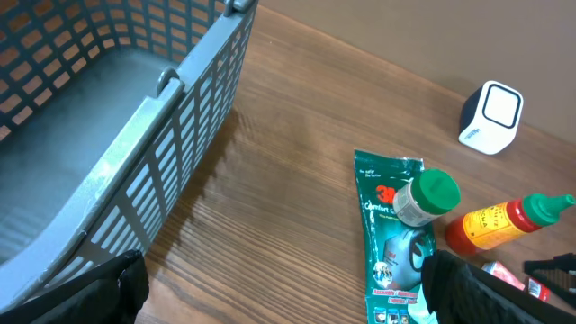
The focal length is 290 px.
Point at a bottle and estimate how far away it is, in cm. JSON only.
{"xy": [497, 224], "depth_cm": 40.3}
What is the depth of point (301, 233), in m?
0.442
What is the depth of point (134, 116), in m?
0.170
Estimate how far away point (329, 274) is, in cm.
42.1
